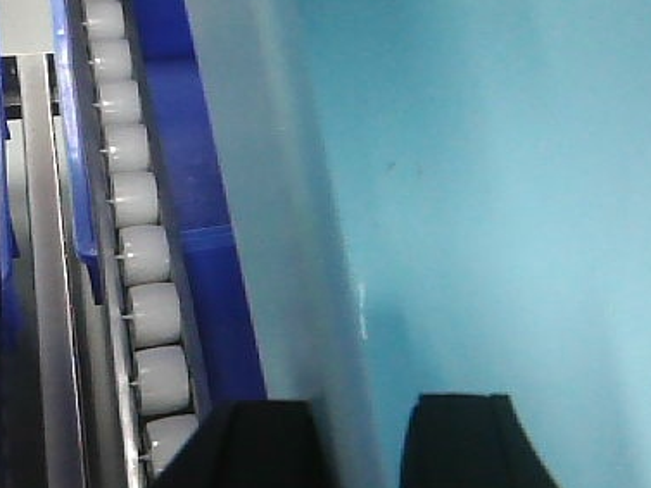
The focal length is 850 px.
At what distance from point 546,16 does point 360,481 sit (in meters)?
0.15

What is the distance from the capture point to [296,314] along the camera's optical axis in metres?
0.12

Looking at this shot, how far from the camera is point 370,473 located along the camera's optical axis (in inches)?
3.76

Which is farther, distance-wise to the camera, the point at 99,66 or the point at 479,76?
the point at 99,66

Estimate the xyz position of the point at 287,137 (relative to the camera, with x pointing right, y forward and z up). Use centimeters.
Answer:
(-0.5, 10.9, 1.4)

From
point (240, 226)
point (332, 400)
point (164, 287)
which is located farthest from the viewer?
point (164, 287)

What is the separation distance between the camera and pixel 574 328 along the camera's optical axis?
0.623 ft

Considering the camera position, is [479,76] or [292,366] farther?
[479,76]

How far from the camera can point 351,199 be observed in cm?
20.0

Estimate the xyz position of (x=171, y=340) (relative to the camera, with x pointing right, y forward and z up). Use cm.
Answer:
(-7.2, 40.3, -4.5)

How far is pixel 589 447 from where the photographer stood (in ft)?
0.61

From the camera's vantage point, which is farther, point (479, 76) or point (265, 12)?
point (479, 76)

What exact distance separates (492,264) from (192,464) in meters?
0.11

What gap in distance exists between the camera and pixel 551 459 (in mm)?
194

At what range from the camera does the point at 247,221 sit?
5.95 inches

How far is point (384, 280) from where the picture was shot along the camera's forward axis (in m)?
0.20

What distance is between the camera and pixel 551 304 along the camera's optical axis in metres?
0.19

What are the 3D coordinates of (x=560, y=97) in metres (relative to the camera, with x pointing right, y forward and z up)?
(0.057, 0.206, 0.036)

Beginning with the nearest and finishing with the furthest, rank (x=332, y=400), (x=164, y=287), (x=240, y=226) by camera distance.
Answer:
(x=332, y=400) < (x=240, y=226) < (x=164, y=287)

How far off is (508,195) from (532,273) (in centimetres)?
1.9

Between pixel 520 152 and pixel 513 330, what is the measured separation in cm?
4.3

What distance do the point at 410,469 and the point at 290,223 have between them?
0.04m

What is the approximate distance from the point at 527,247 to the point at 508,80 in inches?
1.72
